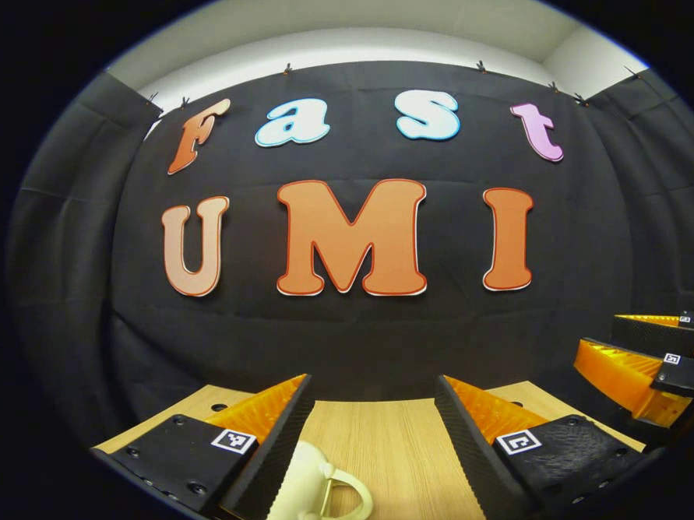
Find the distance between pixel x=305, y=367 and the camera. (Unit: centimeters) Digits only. 60.3
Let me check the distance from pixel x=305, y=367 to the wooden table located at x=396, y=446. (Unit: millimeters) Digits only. 333
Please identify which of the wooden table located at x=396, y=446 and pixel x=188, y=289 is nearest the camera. wooden table located at x=396, y=446
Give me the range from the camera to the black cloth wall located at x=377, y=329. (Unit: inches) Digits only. 22.9
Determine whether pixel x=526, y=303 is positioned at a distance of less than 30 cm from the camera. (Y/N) N
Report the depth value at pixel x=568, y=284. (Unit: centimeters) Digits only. 51.5
